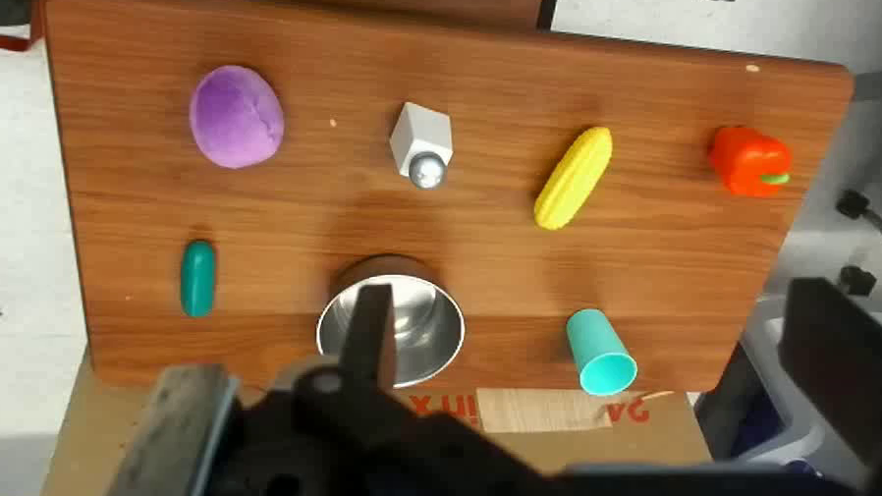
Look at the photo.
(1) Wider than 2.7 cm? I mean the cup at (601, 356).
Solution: Yep
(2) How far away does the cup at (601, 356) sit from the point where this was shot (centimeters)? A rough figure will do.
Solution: Its depth is about 62 cm.
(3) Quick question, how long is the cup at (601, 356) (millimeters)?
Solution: close to 79 mm
